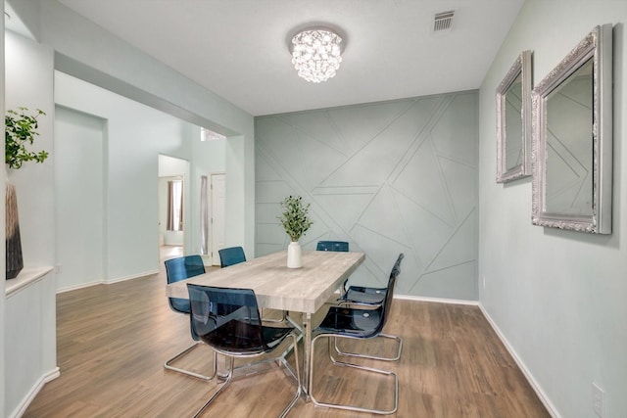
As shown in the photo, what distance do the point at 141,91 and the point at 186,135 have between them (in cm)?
384

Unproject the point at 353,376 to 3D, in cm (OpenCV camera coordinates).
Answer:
(30, 126, 227)

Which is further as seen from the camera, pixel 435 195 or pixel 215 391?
pixel 435 195

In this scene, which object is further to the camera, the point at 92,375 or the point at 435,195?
the point at 435,195

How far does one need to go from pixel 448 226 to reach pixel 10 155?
435cm

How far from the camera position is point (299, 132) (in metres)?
4.86

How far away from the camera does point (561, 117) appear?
1693 mm

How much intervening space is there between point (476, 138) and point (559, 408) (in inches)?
123

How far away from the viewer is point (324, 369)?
237cm

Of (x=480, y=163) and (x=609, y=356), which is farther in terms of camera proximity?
(x=480, y=163)

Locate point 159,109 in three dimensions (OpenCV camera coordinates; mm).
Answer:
(-1843, -1194, 3615)

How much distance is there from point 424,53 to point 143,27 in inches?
104

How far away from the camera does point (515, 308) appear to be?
254 cm

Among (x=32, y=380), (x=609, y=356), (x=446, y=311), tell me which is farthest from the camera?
(x=446, y=311)

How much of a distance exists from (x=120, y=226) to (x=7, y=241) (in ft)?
12.1

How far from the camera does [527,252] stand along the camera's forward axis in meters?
2.28

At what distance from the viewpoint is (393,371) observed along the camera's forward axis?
2.33 m

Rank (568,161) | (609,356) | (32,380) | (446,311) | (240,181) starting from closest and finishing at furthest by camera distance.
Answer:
(609,356) < (568,161) < (32,380) < (446,311) < (240,181)

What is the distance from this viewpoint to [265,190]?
5.10 metres

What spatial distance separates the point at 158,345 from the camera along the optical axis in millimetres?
2793

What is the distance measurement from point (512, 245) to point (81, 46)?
3.98m

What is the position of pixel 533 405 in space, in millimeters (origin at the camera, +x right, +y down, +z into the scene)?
(1402, 1256, 1930)

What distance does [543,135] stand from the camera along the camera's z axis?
1898 millimetres
